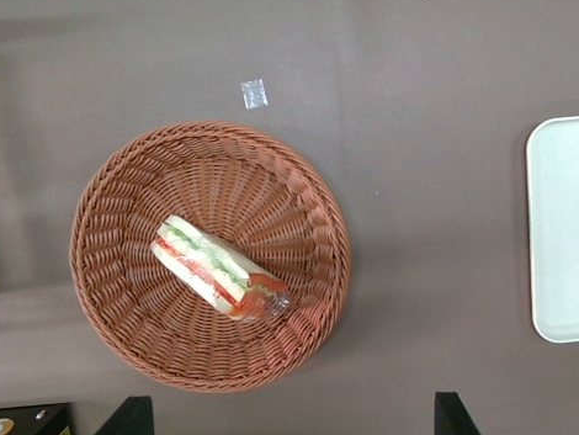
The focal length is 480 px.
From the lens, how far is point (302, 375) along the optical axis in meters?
0.58

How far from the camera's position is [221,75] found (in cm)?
54.3

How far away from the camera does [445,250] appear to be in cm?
54.9

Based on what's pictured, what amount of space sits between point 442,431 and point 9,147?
1.918ft

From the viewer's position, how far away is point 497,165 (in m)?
0.53

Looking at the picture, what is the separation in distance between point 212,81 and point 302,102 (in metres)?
0.10

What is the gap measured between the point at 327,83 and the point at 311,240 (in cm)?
17.8

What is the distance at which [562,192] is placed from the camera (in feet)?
1.73

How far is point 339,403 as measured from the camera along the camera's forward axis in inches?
22.87

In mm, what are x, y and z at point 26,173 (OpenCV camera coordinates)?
(-300, -51, 572)

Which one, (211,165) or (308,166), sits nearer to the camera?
(308,166)

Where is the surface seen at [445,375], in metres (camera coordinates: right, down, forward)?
(0.191, 0.193, 0.567)

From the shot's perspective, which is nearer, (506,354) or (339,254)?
(339,254)

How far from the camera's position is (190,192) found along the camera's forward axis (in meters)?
0.55

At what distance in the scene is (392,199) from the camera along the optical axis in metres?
0.55

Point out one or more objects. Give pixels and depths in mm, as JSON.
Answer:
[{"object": "sandwich", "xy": [218, 270], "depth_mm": 464}, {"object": "round reddish-brown wicker basket", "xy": [213, 158], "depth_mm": 542}]

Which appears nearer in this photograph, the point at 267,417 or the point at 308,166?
the point at 308,166

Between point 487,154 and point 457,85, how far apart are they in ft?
0.28
